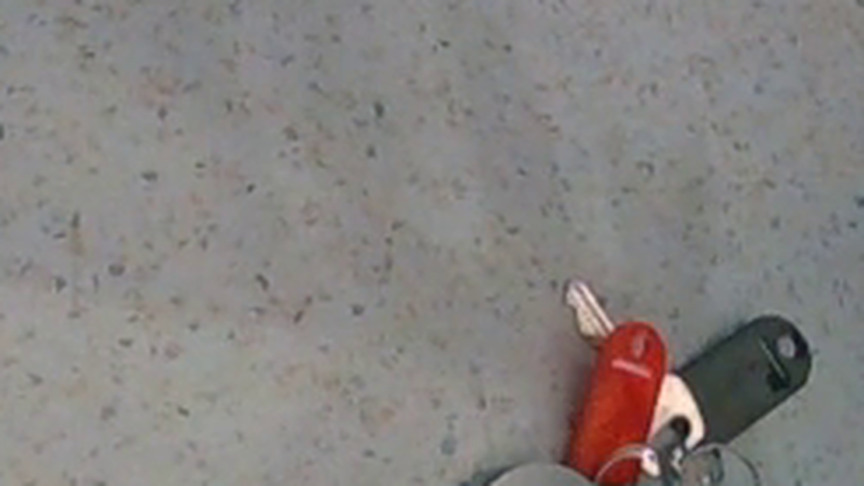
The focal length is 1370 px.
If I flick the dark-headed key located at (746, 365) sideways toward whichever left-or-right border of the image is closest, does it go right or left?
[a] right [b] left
[a]
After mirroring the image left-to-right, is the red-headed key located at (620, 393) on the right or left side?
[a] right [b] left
[b]
